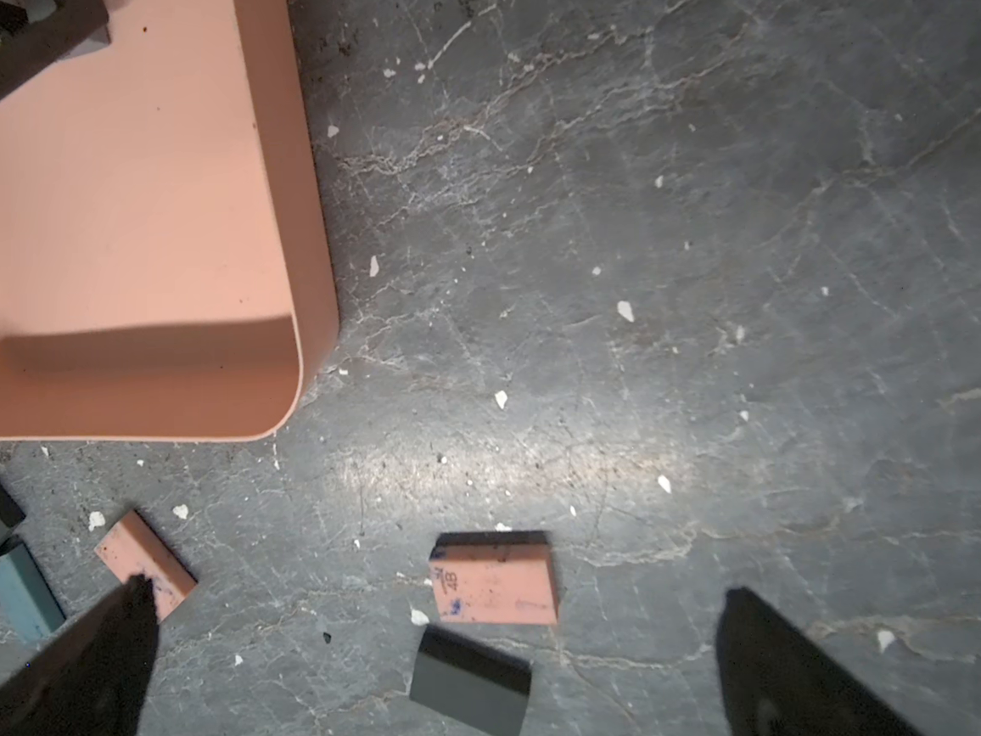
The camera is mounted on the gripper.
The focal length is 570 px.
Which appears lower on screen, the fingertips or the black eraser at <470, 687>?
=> the black eraser at <470, 687>
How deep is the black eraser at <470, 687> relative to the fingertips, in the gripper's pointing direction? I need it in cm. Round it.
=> 7 centimetres
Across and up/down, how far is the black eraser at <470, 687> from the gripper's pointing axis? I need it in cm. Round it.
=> 1 centimetre right; 14 centimetres down
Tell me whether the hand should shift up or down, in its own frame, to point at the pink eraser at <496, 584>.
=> down
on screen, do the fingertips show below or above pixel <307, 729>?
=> above
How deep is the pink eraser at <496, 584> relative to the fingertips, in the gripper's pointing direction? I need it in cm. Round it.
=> 8 centimetres
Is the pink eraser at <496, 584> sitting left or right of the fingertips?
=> right
